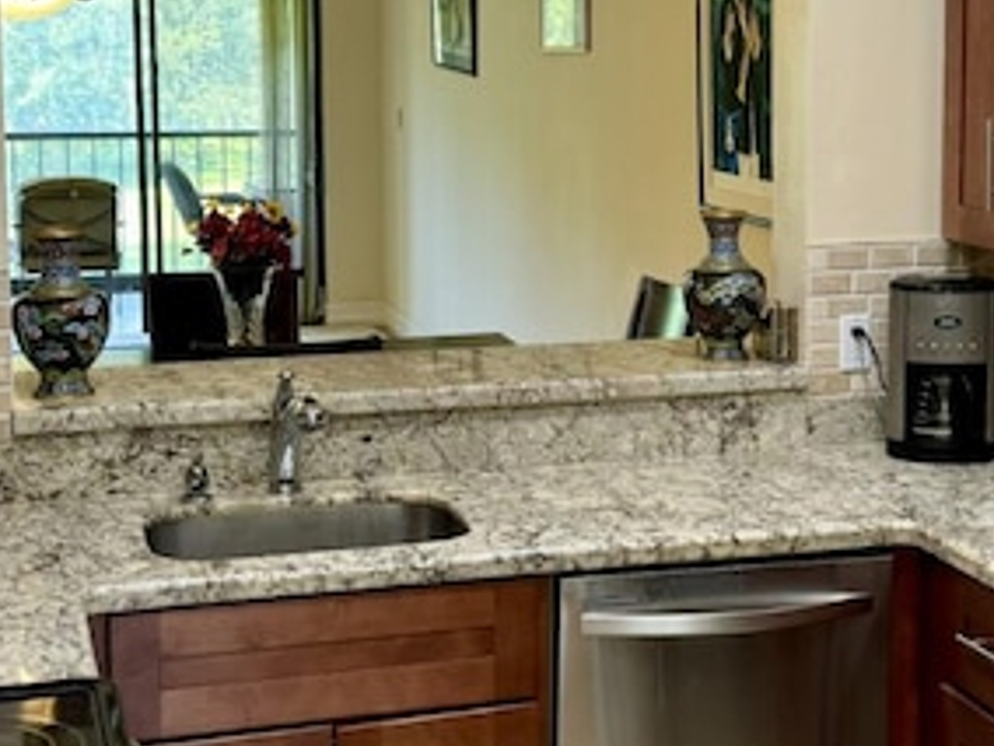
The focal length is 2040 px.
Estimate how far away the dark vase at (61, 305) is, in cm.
352.1
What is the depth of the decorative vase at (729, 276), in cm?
397.9
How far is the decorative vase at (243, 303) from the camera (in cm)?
500.0
